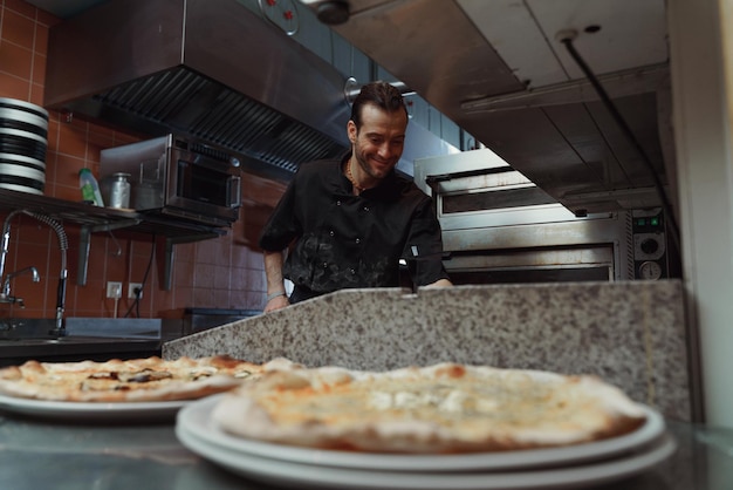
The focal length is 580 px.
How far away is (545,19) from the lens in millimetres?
1022

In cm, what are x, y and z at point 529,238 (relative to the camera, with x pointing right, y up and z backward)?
(81, 3, -285)

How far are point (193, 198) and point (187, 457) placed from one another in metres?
3.02

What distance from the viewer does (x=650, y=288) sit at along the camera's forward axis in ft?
2.43

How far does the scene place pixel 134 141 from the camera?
3760 mm

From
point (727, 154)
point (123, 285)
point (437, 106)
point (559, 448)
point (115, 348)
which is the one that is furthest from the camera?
point (123, 285)

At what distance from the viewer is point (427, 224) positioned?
80.4 inches

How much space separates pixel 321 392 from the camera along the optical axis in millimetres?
685

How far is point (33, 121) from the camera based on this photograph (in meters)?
2.90

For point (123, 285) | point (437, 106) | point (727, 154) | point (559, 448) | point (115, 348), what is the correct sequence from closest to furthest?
point (559, 448)
point (727, 154)
point (437, 106)
point (115, 348)
point (123, 285)

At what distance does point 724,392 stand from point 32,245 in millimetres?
3354

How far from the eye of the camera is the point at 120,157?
346 cm

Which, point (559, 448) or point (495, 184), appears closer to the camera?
point (559, 448)

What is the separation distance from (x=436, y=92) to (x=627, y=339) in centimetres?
85

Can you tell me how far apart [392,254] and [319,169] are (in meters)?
0.43

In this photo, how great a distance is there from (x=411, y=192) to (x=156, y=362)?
1.26 m

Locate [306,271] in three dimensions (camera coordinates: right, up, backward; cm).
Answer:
(-21, -9, -197)

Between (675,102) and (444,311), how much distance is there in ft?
1.53

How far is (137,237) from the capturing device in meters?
3.72

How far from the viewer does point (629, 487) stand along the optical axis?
0.48 m

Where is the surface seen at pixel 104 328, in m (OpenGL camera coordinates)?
(-1.47, -0.47, -3.24)

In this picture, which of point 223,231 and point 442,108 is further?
point 223,231

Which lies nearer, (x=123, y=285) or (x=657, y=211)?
(x=657, y=211)
